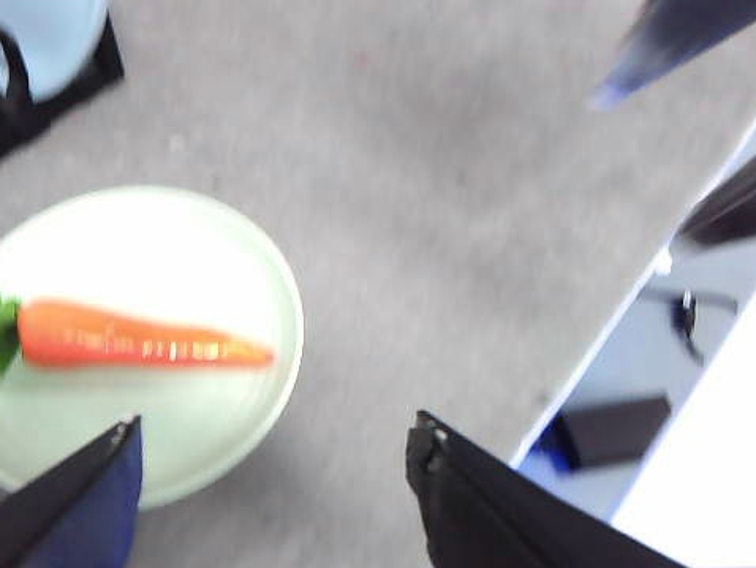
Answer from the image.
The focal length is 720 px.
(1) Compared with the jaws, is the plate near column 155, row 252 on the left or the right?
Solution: left
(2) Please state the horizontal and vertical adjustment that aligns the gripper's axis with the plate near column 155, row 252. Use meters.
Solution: left 0.078, down 0.064
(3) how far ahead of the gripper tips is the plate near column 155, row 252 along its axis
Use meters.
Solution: 0.328
